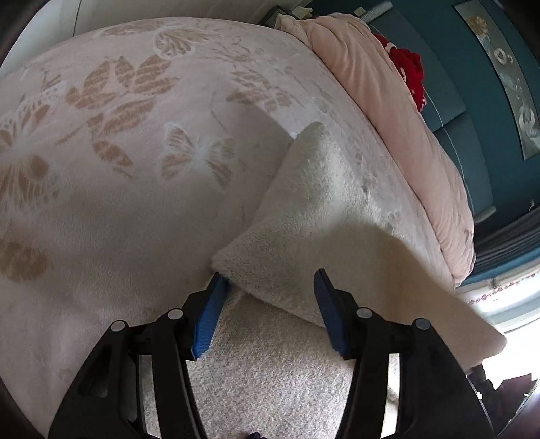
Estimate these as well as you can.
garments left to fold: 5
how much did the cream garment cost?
Can't tell its price from the photo.
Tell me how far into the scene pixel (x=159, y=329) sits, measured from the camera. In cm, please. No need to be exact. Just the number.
6
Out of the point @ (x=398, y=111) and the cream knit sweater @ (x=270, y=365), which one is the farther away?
point @ (x=398, y=111)
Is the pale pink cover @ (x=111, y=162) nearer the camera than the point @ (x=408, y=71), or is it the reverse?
pale pink cover
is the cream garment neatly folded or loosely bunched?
loosely bunched
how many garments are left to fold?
5 garments
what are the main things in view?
bed with patterned cover, cream garment, pink bedding, black gripper fingers
